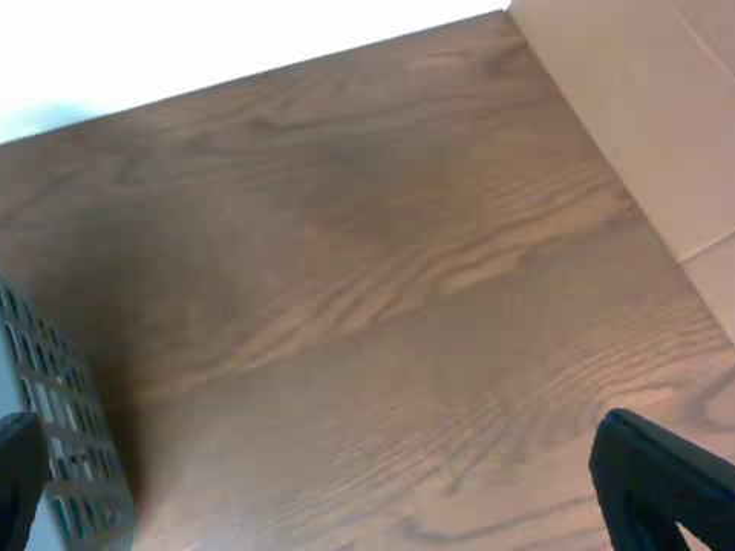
the spot at pixel (452, 314) distance from viewpoint (cm): 54.1
dist the pale cardboard-coloured panel at pixel (697, 124) to the spot at pixel (140, 432) (cm): 62.9
the pale cardboard-coloured panel at pixel (697, 124) range from camera (cm): 52.3
farther target (the spot at pixel (238, 169), the spot at pixel (178, 400)): spot at pixel (238, 169)
